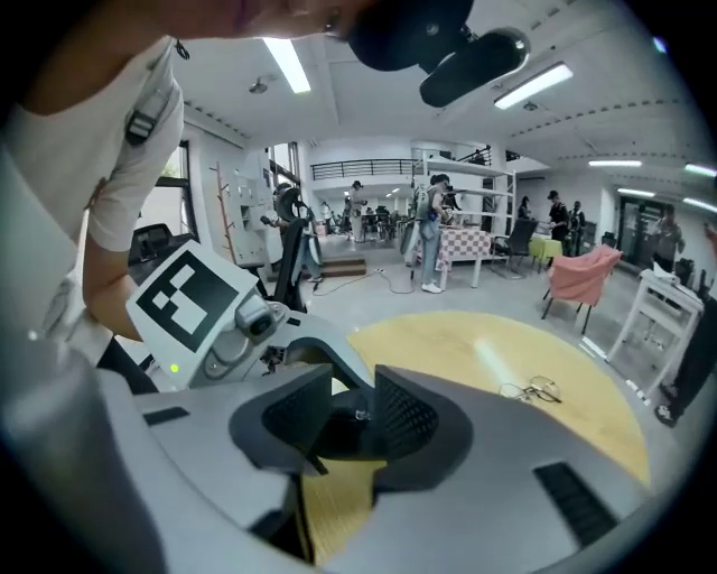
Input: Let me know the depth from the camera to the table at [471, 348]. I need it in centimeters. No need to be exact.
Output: I'd estimate 28 centimeters.
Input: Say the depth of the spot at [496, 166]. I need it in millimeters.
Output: About 2616 millimeters from the camera.
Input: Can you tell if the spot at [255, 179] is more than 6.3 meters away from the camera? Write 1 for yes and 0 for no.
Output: 0
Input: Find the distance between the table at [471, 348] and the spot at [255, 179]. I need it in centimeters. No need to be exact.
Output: They're about 366 centimeters apart.
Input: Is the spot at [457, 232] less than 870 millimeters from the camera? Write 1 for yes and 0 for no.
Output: 0
